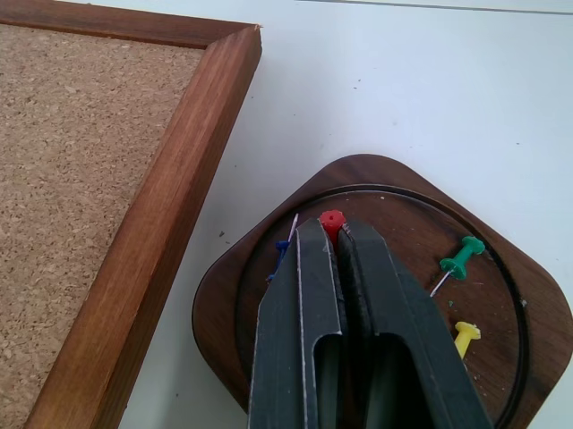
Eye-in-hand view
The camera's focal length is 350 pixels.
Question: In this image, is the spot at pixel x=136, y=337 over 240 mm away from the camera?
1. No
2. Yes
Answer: 1

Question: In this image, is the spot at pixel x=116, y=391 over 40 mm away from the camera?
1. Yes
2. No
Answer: 1

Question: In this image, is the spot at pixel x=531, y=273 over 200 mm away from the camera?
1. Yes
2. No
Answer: 2

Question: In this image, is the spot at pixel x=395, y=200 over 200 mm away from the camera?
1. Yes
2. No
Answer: 2

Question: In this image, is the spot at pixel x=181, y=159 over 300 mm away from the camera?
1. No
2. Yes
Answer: 1

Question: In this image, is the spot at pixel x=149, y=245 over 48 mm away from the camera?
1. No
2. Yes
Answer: 2

